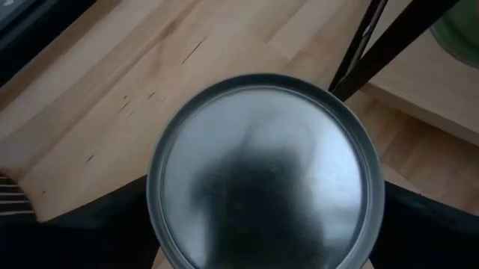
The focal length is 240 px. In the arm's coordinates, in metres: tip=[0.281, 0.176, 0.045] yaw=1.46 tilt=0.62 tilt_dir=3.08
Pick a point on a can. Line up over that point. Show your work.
Can: at (266, 175)
Spot straight below the gripper: (263, 178)
Offset right in the image: about -0.001 m
Offset up in the image: about -0.003 m
Image right, in the arm's axes = (cos(yaw), sin(yaw)) = (cos(1.46), sin(1.46)) = (0.111, 0.994)
Image up, in the arm's axes = (-sin(yaw), cos(yaw)) = (-0.994, 0.111)
Move = offset right * image right + offset up * image up = -0.001 * (0.111, 0.994) + (-0.003) * (-0.994, 0.111) = (0.003, -0.001) m
Goal = tip + move = (0.281, 0.176) + (0.003, -0.001) = (0.284, 0.175) m
Length of the move = sqrt(0.003^2 + (-0.001)^2) = 0.003 m
Lined up before the move (within 0.02 m)? 0.003 < 0.02, so yes
